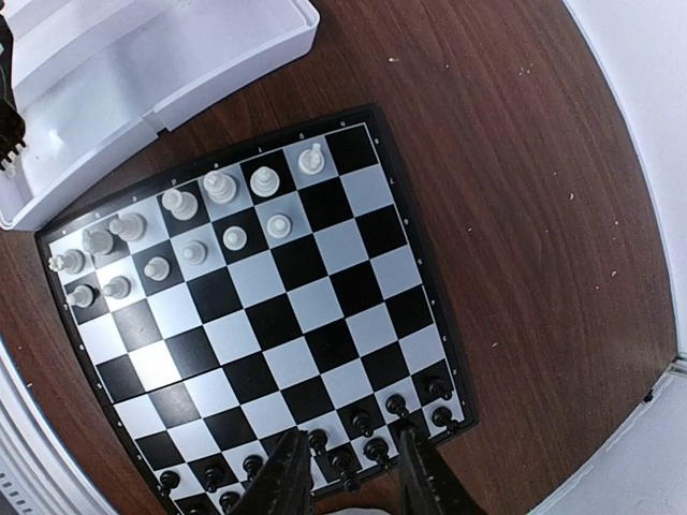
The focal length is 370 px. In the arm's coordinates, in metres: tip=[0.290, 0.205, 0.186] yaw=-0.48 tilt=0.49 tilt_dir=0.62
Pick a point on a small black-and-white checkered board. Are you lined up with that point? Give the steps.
Small black-and-white checkered board: pixel (263, 340)
Spot straight below the gripper: (300, 338)
Gap right in the picture ≈ -0.025 m
Gap up in the picture ≈ -0.001 m
Picture right, in the arm's axes = (cos(yaw), sin(yaw)) = (cos(-0.48), sin(-0.48)) = (0.887, -0.462)
Picture up, in the arm's axes = (-sin(yaw), cos(yaw)) = (0.462, 0.887)
Move = gap right * picture right + gap up * picture up = -0.025 * (0.887, -0.462) + (-0.001) * (0.462, 0.887) = (-0.023, 0.011) m
Target = tip + move = (0.290, 0.205) + (-0.023, 0.011) = (0.267, 0.216) m
Distance to move = sqrt((-0.023)^2 + 0.011^2) = 0.025 m
Lined up (within 0.02 m)? 0.025 >= 0.02, so no
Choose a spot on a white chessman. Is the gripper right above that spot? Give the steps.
White chessman: pixel (311, 160)
Spot straight below the gripper: (300, 338)
Gap right in the picture ≈ 0.007 m
Gap up in the picture ≈ 0.117 m
Picture right, in the arm's axes = (cos(yaw), sin(yaw)) = (cos(-0.48), sin(-0.48)) = (0.887, -0.462)
Picture up, in the arm's axes = (-sin(yaw), cos(yaw)) = (0.462, 0.887)
Move = gap right * picture right + gap up * picture up = 0.007 * (0.887, -0.462) + 0.117 * (0.462, 0.887) = (0.060, 0.101) m
Target = tip + move = (0.290, 0.205) + (0.060, 0.101) = (0.350, 0.306) m
Distance to move = sqrt(0.060^2 + 0.101^2) = 0.117 m
Lined up (within 0.02 m)? 0.117 >= 0.02, so no
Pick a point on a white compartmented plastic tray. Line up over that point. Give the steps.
White compartmented plastic tray: pixel (130, 69)
Spot straight below the gripper: (300, 338)
Gap right in the picture ≈ -0.138 m
Gap up in the picture ≈ 0.208 m
Picture right, in the arm's axes = (cos(yaw), sin(yaw)) = (cos(-0.48), sin(-0.48)) = (0.887, -0.462)
Picture up, in the arm's axes = (-sin(yaw), cos(yaw)) = (0.462, 0.887)
Move = gap right * picture right + gap up * picture up = -0.138 * (0.887, -0.462) + 0.208 * (0.462, 0.887) = (-0.026, 0.248) m
Target = tip + move = (0.290, 0.205) + (-0.026, 0.248) = (0.264, 0.453) m
Distance to move = sqrt((-0.026)^2 + 0.248^2) = 0.249 m
Already lined up (within 0.02 m)? 0.249 >= 0.02, so no
